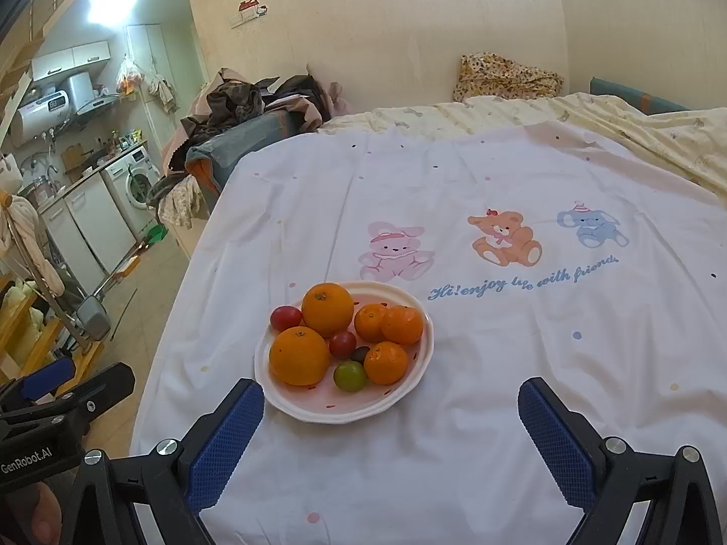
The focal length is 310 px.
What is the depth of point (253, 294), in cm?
41.9
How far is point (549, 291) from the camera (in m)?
0.348
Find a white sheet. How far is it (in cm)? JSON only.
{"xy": [474, 511], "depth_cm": 18.1}
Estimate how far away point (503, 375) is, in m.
0.280
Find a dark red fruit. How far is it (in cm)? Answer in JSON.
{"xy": [283, 318], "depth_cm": 34.3}
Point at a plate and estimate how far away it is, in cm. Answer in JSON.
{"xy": [320, 404], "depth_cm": 29.0}
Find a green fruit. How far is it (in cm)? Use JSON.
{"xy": [348, 377], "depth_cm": 29.5}
